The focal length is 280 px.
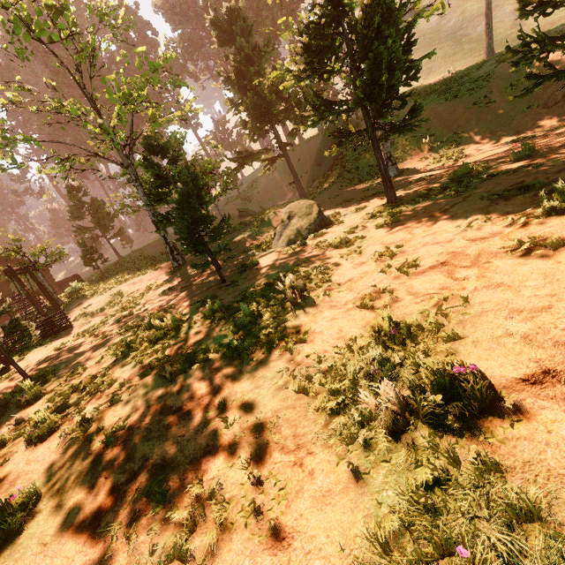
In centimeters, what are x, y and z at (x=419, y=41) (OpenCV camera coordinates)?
(2127, -3728, 4378)

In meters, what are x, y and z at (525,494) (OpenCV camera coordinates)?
(1.69, 1.47, 1.96)

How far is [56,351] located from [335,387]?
39.9 feet

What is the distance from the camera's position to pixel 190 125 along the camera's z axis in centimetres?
4397

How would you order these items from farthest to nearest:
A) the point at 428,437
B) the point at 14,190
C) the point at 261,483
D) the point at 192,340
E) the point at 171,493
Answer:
1. the point at 14,190
2. the point at 192,340
3. the point at 171,493
4. the point at 261,483
5. the point at 428,437

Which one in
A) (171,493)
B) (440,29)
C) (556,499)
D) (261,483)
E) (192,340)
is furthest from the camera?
(440,29)

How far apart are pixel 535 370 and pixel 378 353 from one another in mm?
1511

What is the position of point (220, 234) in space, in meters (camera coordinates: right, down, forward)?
(-2.27, -1.75, 10.29)

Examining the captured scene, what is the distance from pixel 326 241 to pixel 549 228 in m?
6.17

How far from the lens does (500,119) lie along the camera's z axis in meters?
14.6

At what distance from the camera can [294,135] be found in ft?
70.4

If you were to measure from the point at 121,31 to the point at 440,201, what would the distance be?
18334mm

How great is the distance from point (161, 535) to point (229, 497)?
758mm

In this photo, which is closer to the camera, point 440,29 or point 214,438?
point 214,438

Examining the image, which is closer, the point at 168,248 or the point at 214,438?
the point at 214,438

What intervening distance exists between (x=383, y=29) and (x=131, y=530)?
12.0 m

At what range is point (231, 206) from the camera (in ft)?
112

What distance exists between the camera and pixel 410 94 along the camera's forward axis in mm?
8930

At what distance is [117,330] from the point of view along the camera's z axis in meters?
10.8

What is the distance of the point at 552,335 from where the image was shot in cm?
306

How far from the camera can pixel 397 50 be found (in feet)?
26.1

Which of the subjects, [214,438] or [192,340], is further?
[192,340]

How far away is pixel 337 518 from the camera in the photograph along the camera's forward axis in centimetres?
238
